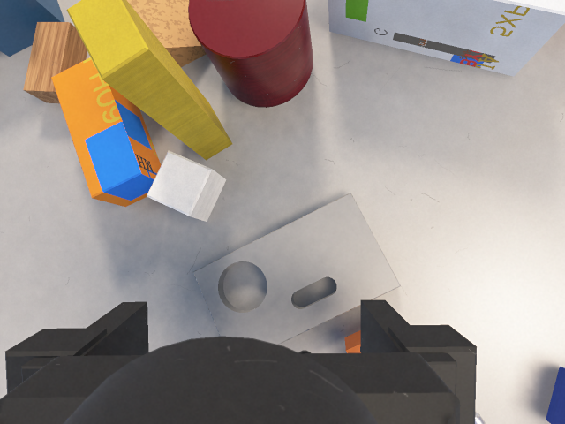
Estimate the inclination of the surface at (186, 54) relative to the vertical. 0 degrees.
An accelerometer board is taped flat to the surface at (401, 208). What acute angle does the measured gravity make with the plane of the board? 90 degrees.
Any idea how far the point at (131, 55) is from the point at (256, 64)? 6.8 centimeters.
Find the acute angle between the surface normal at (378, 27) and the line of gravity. 90 degrees.
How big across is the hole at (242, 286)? 2.8 centimeters.
